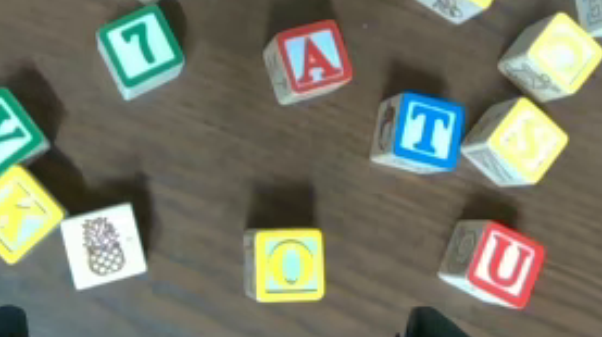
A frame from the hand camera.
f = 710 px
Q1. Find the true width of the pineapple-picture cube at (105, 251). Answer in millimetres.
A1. Somewhere near 29 millimeters.

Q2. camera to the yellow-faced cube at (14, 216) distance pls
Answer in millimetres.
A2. That's 292 millimeters.

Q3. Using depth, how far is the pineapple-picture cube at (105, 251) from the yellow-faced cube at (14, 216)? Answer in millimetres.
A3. 40 millimeters or so.

